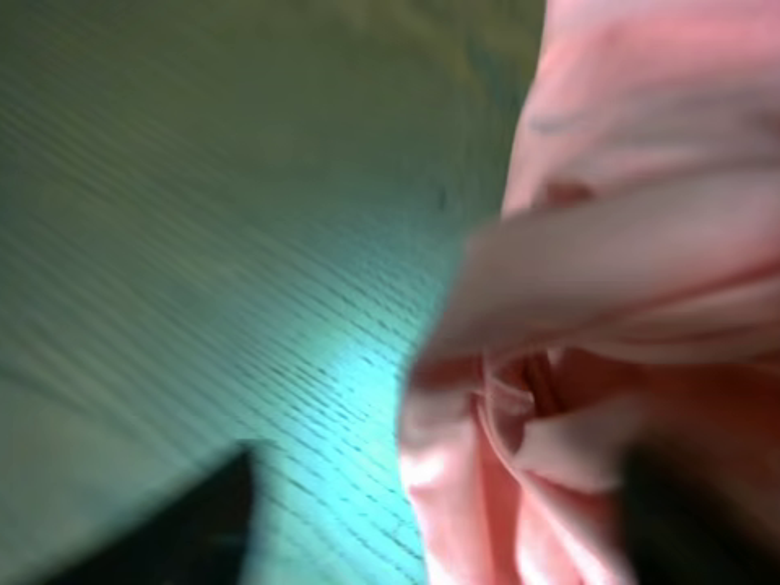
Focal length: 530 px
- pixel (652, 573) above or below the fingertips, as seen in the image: below
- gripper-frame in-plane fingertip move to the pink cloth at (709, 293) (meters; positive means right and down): [+0.06, -0.02]
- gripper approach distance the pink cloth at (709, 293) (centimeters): 4
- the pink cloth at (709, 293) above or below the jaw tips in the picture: above
